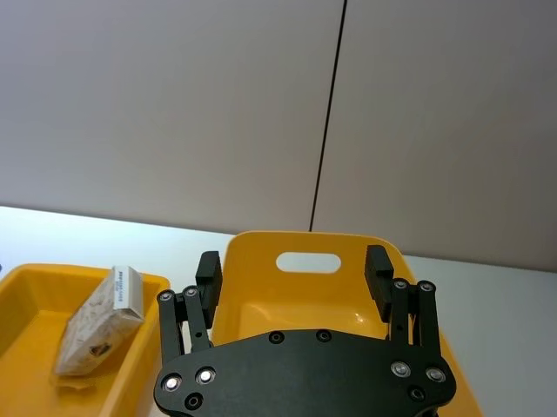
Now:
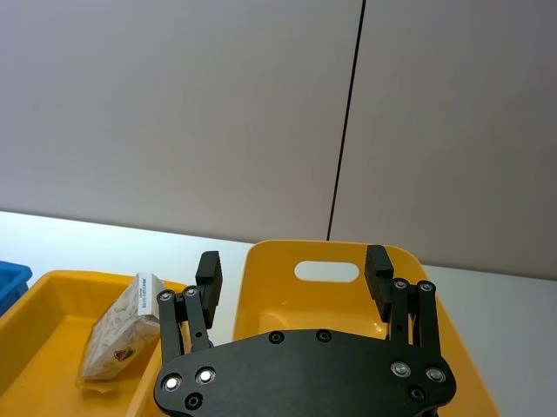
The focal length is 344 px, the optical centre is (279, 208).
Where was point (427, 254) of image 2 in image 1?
[409, 244]
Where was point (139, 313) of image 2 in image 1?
[115, 307]
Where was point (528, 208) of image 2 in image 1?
[507, 199]
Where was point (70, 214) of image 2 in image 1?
[44, 205]
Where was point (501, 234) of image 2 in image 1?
[481, 225]
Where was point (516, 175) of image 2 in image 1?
[496, 167]
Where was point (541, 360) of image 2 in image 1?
[516, 347]
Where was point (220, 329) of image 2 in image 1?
hidden
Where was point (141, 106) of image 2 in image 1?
[117, 92]
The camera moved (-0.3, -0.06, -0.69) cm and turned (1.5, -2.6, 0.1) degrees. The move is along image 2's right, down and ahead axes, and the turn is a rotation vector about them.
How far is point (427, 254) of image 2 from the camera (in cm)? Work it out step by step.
Match in image 1: (409, 244)
Lens distortion: small
Without the rotation = (409, 244) rotated by (-1.5, 2.6, -0.1) degrees = (428, 254)
Parallax in x = 428 - 427 = 1 px, too small to triangulate
Estimated depth ~ 54.3 cm
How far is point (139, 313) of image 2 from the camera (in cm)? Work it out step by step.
Match in image 1: (115, 307)
Lens distortion: small
Without the rotation = (115, 307) rotated by (-1.5, 2.6, -0.1) degrees = (133, 315)
Parallax in x = 133 - 139 = -6 px, too small to triangulate
Estimated depth ~ 31.4 cm
